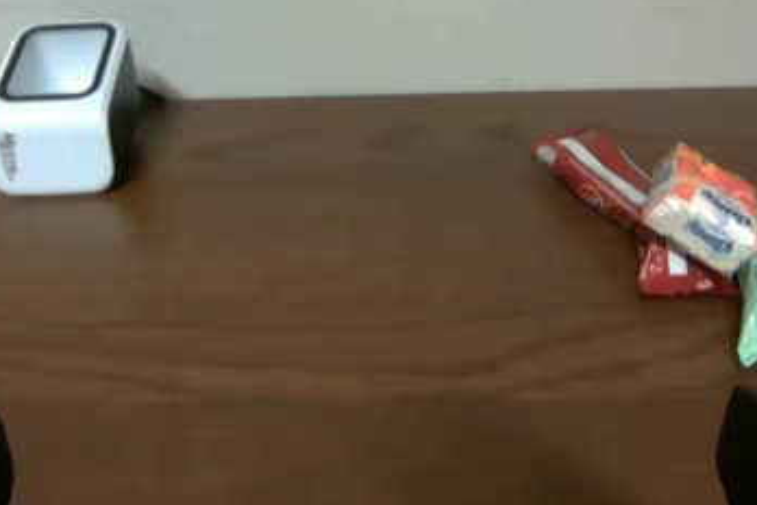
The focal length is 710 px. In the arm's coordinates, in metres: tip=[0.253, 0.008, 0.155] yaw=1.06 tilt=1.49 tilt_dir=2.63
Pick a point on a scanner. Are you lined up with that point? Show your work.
Scanner: at (61, 109)
Spot straight below the gripper: below the image
Gap right in the image ≈ -0.194 m
Gap up in the image ≈ 0.365 m
Image right, in the arm's axes = (cos(yaw), sin(yaw)) = (cos(1.06), sin(1.06)) = (0.489, 0.872)
Image up, in the arm's axes = (-sin(yaw), cos(yaw)) = (-0.872, 0.489)
Move = gap right × image right + gap up × image up = -0.194 × (0.489, 0.872) + 0.365 × (-0.872, 0.489) = (-0.413, 0.009) m
New position = tip + move = (0.253, 0.008) + (-0.413, 0.009) = (-0.160, 0.017) m
Distance to move = √((-0.413)² + 0.009²) = 0.413 m
Lined up (within 0.02 m)? 0.413 ≥ 0.02, so no
